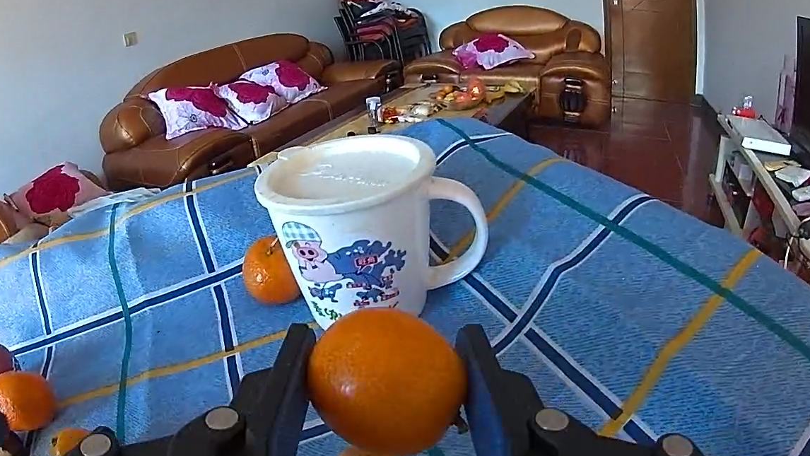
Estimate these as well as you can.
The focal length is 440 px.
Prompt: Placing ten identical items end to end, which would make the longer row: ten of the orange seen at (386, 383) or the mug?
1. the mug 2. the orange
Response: 1

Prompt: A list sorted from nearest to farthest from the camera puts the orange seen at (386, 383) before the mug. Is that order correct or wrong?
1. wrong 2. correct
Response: 2

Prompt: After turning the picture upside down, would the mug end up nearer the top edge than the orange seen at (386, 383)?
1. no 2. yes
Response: 1

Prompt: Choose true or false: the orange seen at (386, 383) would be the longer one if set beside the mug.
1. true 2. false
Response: 2

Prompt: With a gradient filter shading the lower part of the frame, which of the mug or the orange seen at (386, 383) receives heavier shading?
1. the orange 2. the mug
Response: 1

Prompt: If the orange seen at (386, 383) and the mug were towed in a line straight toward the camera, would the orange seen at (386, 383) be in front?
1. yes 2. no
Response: 1

